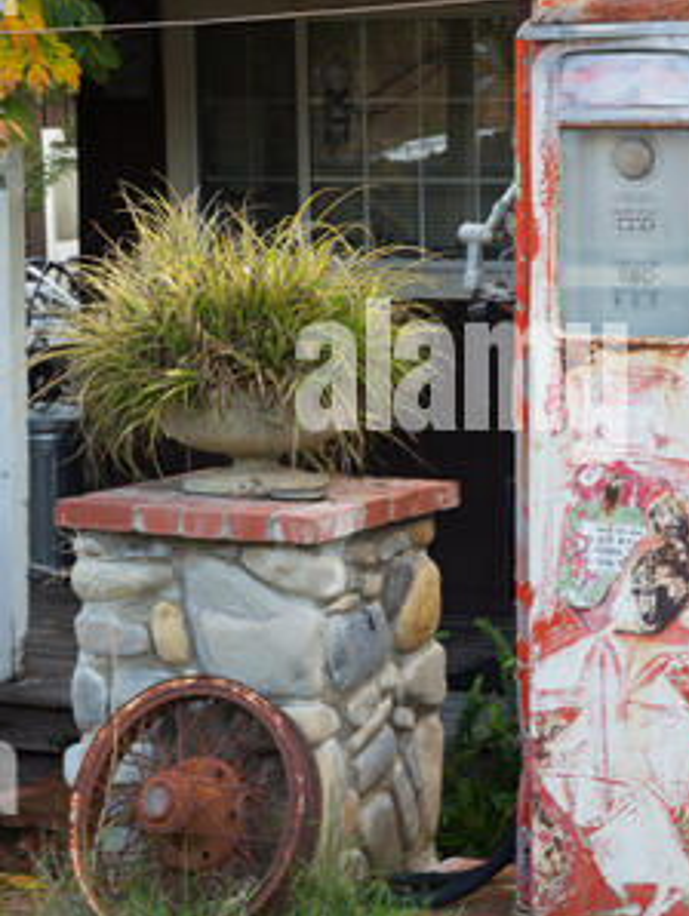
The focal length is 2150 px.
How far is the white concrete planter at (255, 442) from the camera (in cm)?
508.6
